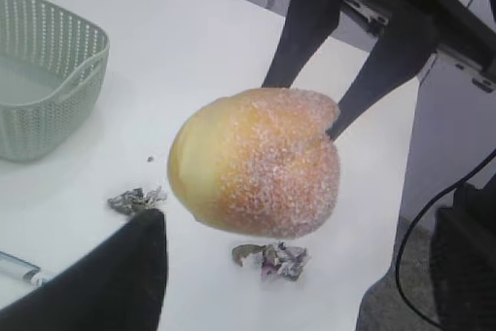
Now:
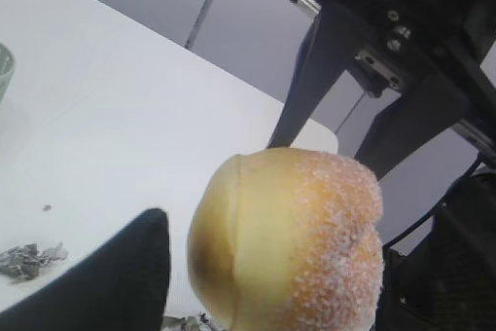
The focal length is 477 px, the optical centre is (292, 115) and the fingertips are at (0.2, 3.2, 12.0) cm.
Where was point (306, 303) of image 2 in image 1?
[233, 195]
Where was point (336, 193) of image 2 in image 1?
[267, 117]
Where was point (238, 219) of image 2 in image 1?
[185, 140]
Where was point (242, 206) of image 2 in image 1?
[190, 131]
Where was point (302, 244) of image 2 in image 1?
[226, 154]
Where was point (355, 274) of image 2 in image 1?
[290, 178]
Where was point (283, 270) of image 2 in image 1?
[211, 172]
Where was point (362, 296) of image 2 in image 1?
[295, 194]
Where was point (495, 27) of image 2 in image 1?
out of view
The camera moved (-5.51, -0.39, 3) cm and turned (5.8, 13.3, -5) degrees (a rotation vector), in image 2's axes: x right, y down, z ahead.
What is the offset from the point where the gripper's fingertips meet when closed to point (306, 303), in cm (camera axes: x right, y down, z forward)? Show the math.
In image 1: (233, 195)
Lens distortion: small
Without the rotation = (233, 195) rotated by (-5.8, -13.3, 5) degrees = (103, 241)
Disparity in x = 103 - 306 = -203 px
Pixels from centre = 103 - 292 = -189 px
Depth = (focal length · move right - pixels from centre · move ahead) / disparity = (477 · (-5.51) - (-189) · 3) / (-203) = (-2628.27 - (-567)) / (-203) = -2061.27 / (-203) = 10.2 cm
Right of the camera = (x - centre x) · depth / focal length = (306 - 292) · 10.2 / 477 = 0.3 cm
Down from the camera = (y - centre y) · depth / focal length = (303 - 115) · 10.2 / 477 = 4.0 cm
Offset = (right, down, depth) - fingertips = (0.3, 4.0, 10.2) - (0.2, 3.2, 12.0) = (0.1, 0.8, -1.8) cm
If I closed now, would that point be between the fingertips? yes
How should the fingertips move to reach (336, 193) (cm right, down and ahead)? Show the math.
In image 1: (267, 117)
Lens distortion: small
Without the rotation = (267, 117) rotated by (-5.8, -13.3, 5) degrees = (150, 159)
Disparity in x = 150 - 336 = -186 px
Pixels from centre = 150 - 292 = -142 px
Depth = (focal length · move right - pixels from centre · move ahead) / disparity = (477 · (-5.51) - (-142) · 3) / (-186) = (-2628.27 - (-426)) / (-186) = -2202.27 / (-186) = 11.8 cm
Right of the camera = (x - centre x) · depth / focal length = (336 - 292) · 11.8 / 477 = 1.1 cm
Down from the camera = (y - centre y) · depth / focal length = (193 - 115) · 11.8 / 477 = 1.9 cm
Offset = (right, down, depth) - fingertips = (1.1, 1.9, 11.8) - (0.2, 3.2, 12.0) = (0.9, -1.3, -0.2) cm
If I closed now, would that point be between the fingertips? maybe
